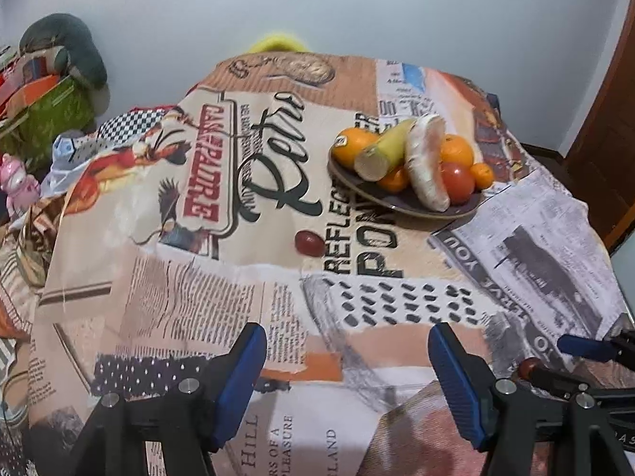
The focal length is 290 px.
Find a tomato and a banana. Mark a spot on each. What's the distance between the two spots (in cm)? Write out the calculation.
Tomato: at (457, 181), depth ~ 30.0 cm
Banana: at (387, 150), depth ~ 26.3 cm
Offset in the image plane ~ 8.5 cm
Depth offset = 30.0 - 26.3 = 3.7 cm
Distance = sqrt(offset in the image plane**2 + depth offset**2) = sqrt(8.5**2 + 3.7**2) = 9.3 cm
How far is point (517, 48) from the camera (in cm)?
114.3
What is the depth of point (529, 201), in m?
0.358
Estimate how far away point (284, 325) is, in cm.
21.1
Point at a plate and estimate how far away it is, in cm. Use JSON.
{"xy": [397, 206], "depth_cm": 28.5}
